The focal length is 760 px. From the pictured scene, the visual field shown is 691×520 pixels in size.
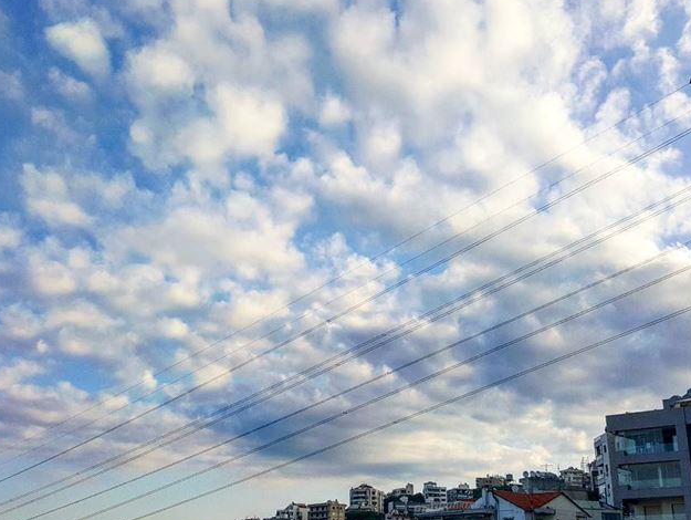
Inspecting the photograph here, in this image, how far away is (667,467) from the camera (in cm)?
6345

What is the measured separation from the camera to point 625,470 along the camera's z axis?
65.4 meters

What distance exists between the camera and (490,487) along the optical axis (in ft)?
239

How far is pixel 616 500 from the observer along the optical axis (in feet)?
216

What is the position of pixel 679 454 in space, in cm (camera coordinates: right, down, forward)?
(2741, 1588, 6269)

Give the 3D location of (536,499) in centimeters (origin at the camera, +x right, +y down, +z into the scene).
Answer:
(1684, 2099, 6714)

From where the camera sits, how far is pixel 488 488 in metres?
70.7

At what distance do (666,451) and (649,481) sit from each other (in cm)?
286

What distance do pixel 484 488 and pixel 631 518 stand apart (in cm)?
1300

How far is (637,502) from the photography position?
64431mm

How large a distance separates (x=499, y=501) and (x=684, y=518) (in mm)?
15157

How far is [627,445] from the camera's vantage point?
65.7 m

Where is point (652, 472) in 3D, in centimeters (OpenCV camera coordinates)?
(2576, 1778, 6399)

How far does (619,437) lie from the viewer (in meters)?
66.5

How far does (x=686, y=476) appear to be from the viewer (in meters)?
61.8
